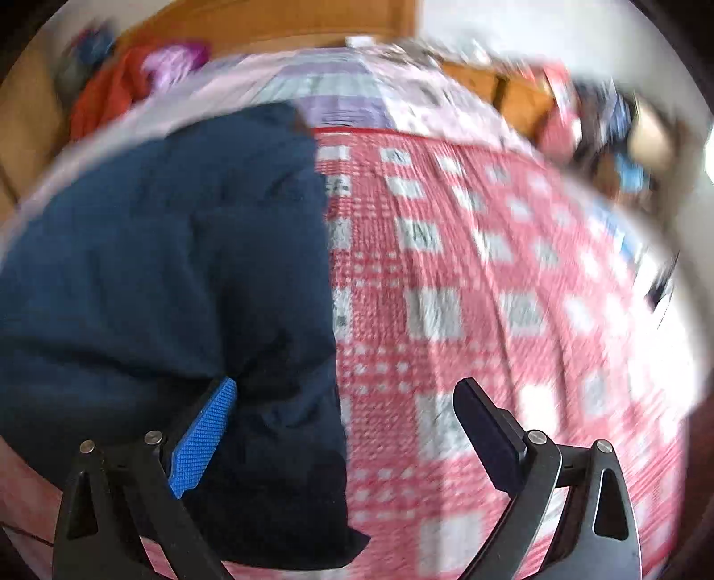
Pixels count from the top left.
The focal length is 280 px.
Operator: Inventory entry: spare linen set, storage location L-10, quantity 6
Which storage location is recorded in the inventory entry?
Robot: The recorded storage location is L-10.
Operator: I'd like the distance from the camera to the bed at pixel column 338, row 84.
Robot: Estimated at 52.6 centimetres.
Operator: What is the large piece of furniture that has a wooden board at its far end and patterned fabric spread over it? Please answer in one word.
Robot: Bed
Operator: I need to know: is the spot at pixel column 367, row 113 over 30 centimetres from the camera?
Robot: yes
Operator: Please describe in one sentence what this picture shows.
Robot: The picture shows a two-fingered gripper in front of a bed with a red and white checked cover, on which a dark piece of fabric lies to the left.
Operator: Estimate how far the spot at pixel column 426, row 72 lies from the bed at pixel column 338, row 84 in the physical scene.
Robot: I'd say 51.3 centimetres.
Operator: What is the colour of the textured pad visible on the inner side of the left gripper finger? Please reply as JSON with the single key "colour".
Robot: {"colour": "blue"}
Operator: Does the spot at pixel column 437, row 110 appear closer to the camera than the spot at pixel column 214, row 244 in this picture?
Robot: no
